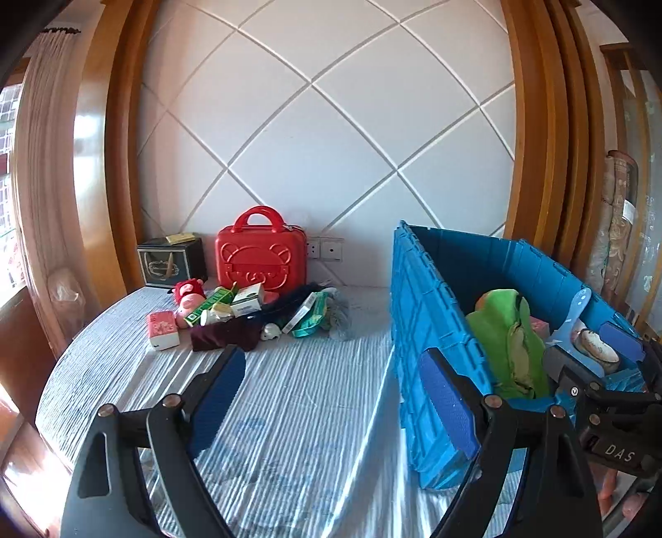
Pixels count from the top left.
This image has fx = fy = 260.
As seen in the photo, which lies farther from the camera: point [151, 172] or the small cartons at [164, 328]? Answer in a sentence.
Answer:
Point [151, 172] is the more distant one.
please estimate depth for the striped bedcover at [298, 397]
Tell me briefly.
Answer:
About 496 millimetres from the camera.
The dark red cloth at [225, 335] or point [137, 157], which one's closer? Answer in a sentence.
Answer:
It looks like the dark red cloth at [225, 335] is nearer.
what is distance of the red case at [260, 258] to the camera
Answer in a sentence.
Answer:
Its depth is about 759 millimetres.
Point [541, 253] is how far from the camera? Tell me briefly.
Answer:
About 496 millimetres.
